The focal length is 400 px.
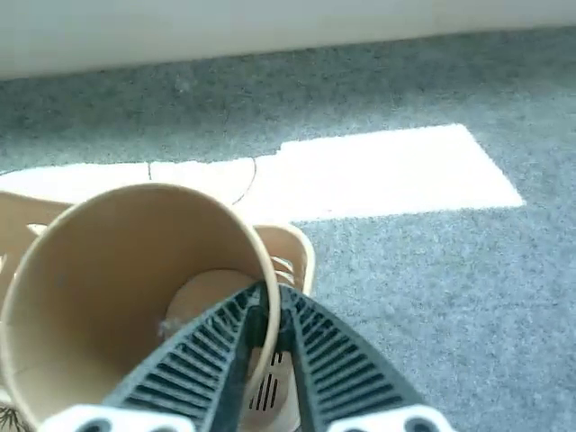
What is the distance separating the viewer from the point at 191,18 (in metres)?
0.411

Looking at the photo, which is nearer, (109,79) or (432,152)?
(432,152)

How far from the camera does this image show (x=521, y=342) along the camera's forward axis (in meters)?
0.287

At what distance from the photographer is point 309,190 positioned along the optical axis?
356mm

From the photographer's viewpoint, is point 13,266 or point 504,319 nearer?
point 13,266

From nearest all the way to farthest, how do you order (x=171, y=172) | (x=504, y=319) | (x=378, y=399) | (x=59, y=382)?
(x=378, y=399) < (x=59, y=382) < (x=504, y=319) < (x=171, y=172)

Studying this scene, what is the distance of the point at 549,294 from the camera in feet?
0.998

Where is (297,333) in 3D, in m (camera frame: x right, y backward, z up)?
(0.000, -0.102, -0.030)

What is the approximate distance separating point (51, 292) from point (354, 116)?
0.325 m

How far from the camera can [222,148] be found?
15.07 inches

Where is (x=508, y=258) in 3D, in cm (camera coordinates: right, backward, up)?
(16.4, -31.9, -3.3)

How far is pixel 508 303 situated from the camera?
30.1cm

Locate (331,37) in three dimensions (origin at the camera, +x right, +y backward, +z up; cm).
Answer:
(3.6, -44.8, 19.7)

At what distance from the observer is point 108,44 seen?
424mm

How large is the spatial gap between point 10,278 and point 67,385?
0.305 feet

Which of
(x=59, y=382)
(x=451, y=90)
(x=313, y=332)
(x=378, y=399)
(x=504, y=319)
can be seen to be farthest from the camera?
(x=451, y=90)

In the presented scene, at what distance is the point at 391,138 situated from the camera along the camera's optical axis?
1.263ft

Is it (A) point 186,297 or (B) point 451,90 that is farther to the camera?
(B) point 451,90

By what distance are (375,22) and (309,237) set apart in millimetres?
261

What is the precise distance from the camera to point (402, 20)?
44.0 cm

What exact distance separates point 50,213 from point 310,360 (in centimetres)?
14.9

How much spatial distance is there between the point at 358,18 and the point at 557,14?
22.9 centimetres

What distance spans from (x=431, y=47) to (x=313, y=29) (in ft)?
0.433
